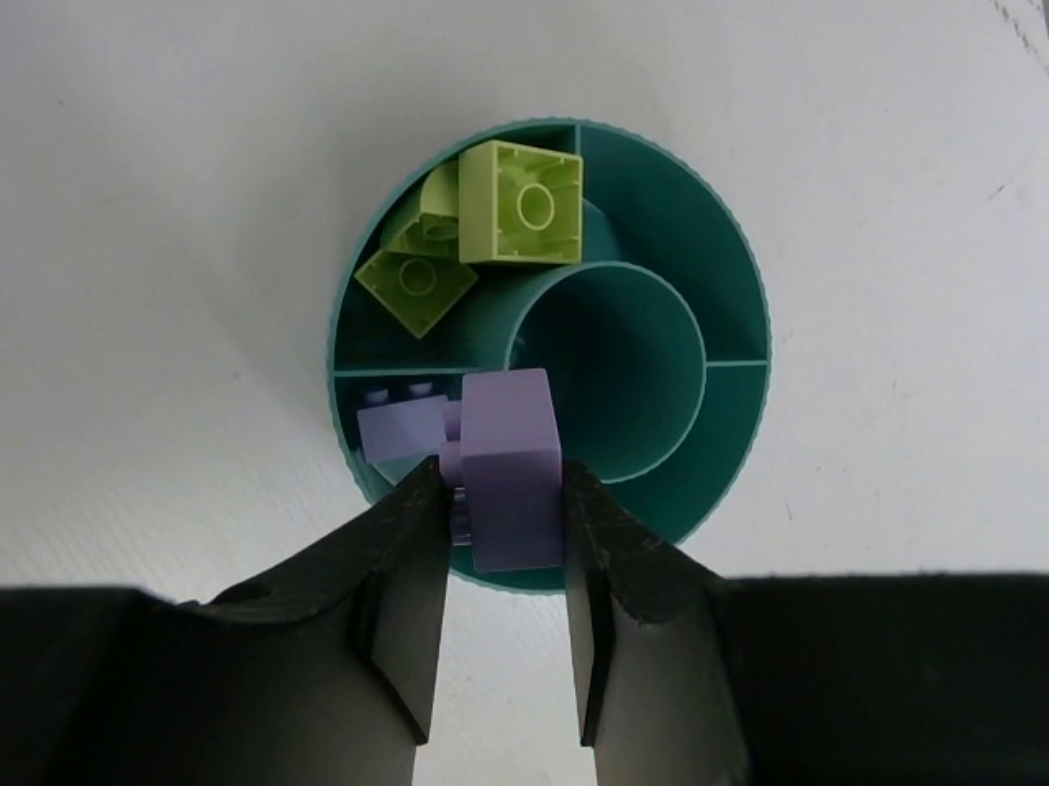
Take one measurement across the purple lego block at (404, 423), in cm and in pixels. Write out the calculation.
Actual size ≈ 1.9 cm
Opposite edges: (400, 401), (410, 456)
Size in the image = sqrt((410 - 400)^2 + (456 - 401)^2) = 56 px
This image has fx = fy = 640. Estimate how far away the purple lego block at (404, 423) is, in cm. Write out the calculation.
Distance from the camera = focal length * actual size / size in the image = 640 * 1.9 / 56 = 21.7 cm
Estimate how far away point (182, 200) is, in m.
0.242
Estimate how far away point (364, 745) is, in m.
0.073
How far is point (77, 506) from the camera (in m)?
0.242
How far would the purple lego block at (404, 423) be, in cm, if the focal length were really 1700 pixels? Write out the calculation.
Distance from the camera = focal length * actual size / size in the image = 1700 * 1.9 / 56 = 57.7 cm
